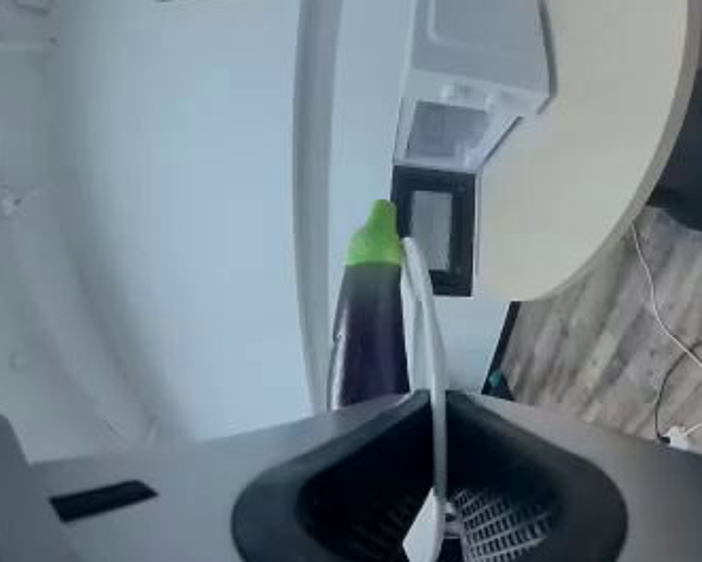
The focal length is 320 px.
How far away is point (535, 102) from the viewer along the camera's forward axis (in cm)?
41.9

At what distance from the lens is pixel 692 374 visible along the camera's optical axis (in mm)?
656

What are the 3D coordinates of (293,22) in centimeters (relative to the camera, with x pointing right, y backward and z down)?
(-31.6, -117.2, -111.0)

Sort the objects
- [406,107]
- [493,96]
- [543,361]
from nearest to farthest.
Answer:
[493,96], [406,107], [543,361]

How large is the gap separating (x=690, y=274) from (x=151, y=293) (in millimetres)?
2784

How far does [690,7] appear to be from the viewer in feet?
0.374

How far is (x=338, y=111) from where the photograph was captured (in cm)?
148.6

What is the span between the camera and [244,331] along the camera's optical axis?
2154 mm

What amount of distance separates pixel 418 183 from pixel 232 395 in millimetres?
2365

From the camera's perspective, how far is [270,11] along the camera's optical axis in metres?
1.158

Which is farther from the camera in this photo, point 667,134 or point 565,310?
point 565,310

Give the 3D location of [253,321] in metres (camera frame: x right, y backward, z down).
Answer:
(-0.623, -2.098, 0.259)

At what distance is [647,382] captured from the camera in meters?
0.861

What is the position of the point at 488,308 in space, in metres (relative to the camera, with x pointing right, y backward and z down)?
(0.937, -2.069, 0.210)

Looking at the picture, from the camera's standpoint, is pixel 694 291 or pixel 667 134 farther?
pixel 694 291

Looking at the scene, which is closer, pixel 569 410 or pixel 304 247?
pixel 569 410

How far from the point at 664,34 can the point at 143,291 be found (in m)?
2.573

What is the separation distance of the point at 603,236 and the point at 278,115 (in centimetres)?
147.1

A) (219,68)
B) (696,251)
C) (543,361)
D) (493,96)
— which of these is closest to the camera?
(493,96)

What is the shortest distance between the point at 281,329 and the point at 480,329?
1.367 meters

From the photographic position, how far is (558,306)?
1533 millimetres

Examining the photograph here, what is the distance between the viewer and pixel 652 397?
0.833 metres

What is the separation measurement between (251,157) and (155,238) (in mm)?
813
